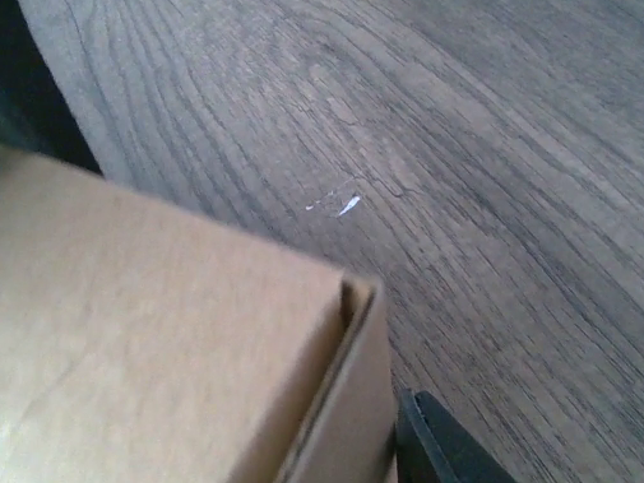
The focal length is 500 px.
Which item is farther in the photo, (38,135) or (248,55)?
(248,55)

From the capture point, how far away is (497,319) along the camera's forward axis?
0.168m

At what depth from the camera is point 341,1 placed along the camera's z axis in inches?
10.38

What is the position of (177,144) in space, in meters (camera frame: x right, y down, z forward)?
(-0.073, -0.049, 0.254)

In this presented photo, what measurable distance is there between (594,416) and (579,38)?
15.3cm

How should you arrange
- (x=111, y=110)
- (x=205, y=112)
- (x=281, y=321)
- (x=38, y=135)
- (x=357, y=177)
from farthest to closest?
1. (x=111, y=110)
2. (x=205, y=112)
3. (x=357, y=177)
4. (x=38, y=135)
5. (x=281, y=321)

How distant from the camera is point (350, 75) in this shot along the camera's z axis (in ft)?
0.781

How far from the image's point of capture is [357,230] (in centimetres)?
20.0

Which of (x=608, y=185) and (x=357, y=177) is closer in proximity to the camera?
(x=608, y=185)

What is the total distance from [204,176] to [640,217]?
0.594ft

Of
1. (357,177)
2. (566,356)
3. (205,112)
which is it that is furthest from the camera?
(205,112)

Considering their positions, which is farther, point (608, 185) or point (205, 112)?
point (205, 112)

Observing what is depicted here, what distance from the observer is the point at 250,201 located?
8.78 inches

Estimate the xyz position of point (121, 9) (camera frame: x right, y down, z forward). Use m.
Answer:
(-0.132, -0.153, 0.326)

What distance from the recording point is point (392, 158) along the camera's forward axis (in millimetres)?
210

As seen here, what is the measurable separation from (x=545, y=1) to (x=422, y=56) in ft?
0.195

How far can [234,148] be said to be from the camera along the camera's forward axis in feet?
0.788

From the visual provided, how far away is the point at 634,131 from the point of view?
18.2 centimetres

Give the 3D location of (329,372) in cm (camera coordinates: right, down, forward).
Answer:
(0.1, 1.3, 4.8)

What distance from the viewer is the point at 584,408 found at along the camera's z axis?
14.9 centimetres

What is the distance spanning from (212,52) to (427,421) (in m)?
0.252

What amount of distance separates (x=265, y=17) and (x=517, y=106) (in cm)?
15.1

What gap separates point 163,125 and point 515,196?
180 mm
